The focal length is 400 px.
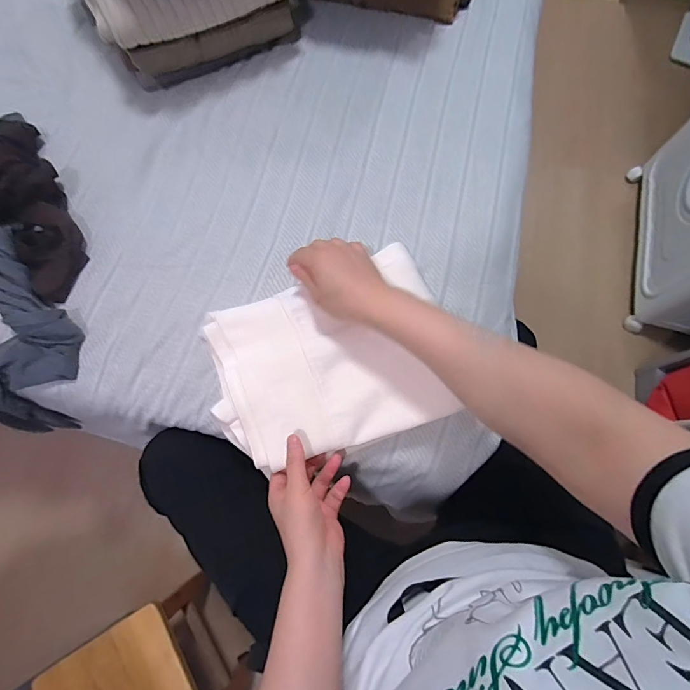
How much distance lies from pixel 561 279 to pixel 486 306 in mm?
845

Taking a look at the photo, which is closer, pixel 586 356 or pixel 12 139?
pixel 12 139

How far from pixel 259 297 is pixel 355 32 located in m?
0.554

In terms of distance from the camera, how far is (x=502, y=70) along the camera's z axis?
70.5 centimetres

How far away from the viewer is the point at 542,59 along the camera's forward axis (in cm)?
161.0

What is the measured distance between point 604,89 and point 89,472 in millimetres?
2187

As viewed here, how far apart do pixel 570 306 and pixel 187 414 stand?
1162 mm

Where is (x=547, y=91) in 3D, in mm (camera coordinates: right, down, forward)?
(810, -1012, 1619)

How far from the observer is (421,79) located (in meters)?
0.710

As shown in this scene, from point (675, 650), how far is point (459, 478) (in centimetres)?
33.1

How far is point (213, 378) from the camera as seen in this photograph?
53.9 centimetres

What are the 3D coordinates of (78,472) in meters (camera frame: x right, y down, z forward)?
(-0.700, 0.335, 1.022)

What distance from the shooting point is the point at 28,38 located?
713 mm

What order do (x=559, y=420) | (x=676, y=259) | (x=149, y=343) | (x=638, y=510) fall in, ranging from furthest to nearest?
(x=676, y=259), (x=149, y=343), (x=559, y=420), (x=638, y=510)

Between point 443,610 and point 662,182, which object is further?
point 662,182

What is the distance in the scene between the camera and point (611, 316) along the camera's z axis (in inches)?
46.93

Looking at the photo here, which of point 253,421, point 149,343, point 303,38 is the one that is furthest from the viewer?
point 303,38

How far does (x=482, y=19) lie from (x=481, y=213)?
1.411ft

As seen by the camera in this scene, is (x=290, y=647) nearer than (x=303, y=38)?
Yes

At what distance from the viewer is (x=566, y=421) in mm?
320

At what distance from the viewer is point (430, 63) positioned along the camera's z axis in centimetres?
72.3

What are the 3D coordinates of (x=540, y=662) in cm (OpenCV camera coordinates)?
(10.9, 17.7, 21.8)

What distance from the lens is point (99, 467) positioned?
1.031m
